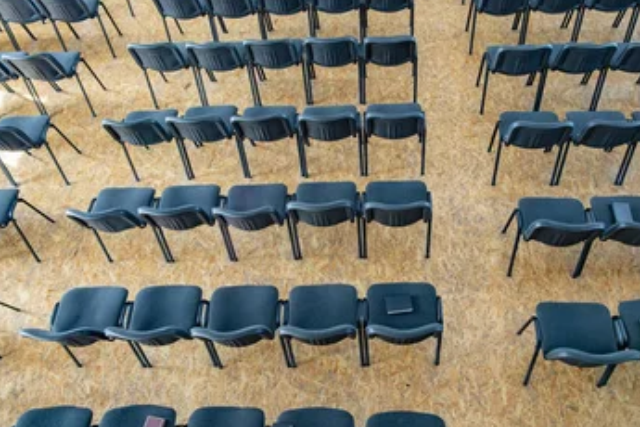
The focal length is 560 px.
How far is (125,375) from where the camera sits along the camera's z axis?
4056 mm

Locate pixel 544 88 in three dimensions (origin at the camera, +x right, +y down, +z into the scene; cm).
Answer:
(231, -127, 571)

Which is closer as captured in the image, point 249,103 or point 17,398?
point 17,398

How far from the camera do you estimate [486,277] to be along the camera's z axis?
4.33 meters

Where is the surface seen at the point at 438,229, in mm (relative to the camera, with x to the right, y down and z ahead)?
(1012, 141, 4668)

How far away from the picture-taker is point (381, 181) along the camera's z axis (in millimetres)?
4920

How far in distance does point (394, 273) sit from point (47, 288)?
9.34 ft

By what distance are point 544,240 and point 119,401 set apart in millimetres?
3213

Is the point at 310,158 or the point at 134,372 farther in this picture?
the point at 310,158

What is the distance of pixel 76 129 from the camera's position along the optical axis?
5.99 metres

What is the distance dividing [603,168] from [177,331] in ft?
13.0

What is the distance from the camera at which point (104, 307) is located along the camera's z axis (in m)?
3.94

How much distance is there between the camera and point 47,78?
564 cm

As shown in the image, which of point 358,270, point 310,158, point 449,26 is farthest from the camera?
point 449,26

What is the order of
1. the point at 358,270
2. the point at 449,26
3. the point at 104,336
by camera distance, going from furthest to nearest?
the point at 449,26 → the point at 358,270 → the point at 104,336

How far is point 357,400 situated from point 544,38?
15.7 ft

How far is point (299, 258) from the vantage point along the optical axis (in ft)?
15.1

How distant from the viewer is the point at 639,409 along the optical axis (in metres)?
3.52

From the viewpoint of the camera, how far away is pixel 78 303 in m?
3.98

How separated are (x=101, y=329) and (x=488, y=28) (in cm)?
526

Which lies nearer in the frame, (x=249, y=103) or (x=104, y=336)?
(x=104, y=336)

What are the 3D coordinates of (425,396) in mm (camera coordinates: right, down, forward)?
(732, 1263, 3719)

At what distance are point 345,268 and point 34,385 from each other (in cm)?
246
